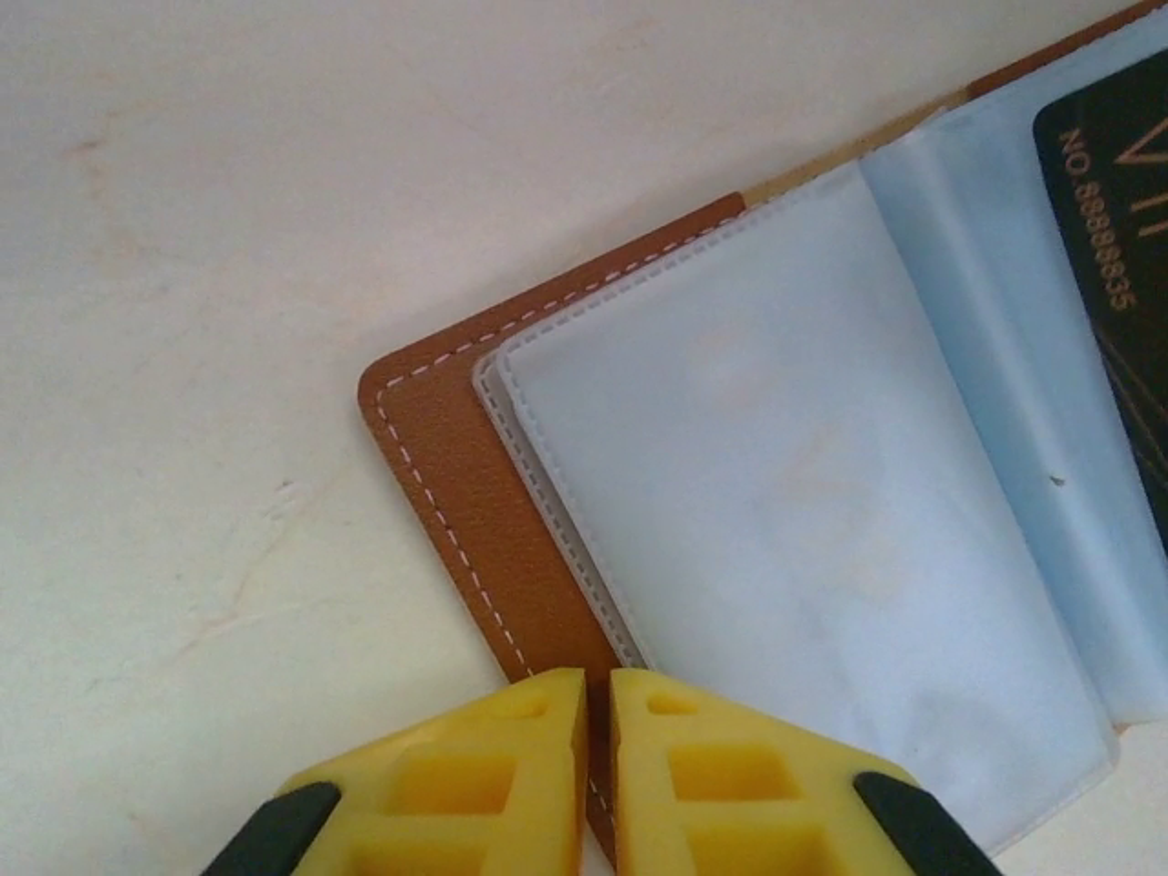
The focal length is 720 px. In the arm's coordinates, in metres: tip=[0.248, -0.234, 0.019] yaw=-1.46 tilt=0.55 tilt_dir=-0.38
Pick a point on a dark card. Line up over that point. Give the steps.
Dark card: pixel (1117, 219)
Spot straight below the gripper: (590, 696)
Error right in the image ≈ 0.069 m
Error up in the image ≈ 0.064 m
Image right, in the arm's axes = (cos(yaw), sin(yaw)) = (cos(-1.46), sin(-1.46)) = (0.111, -0.994)
Image up, in the arm's axes = (-sin(yaw), cos(yaw)) = (0.994, 0.111)
Move = error right * image right + error up * image up = 0.069 * (0.111, -0.994) + 0.064 * (0.994, 0.111) = (0.071, -0.061) m
Target = tip + move = (0.248, -0.234) + (0.071, -0.061) = (0.319, -0.295) m
Distance to move = sqrt(0.071^2 + (-0.061)^2) = 0.094 m
Lined up to begin with (within 0.02 m)? 0.094 >= 0.02, so no
